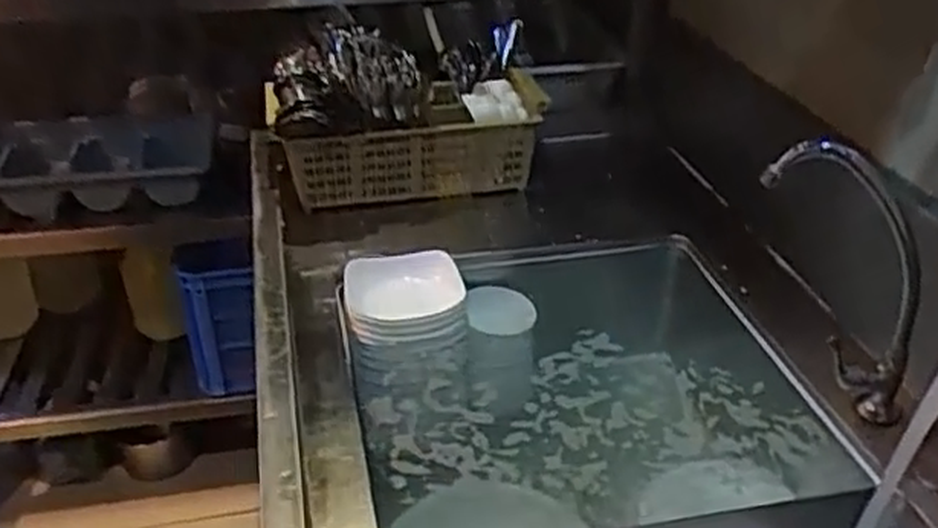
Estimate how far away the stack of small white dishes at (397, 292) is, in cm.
118.6
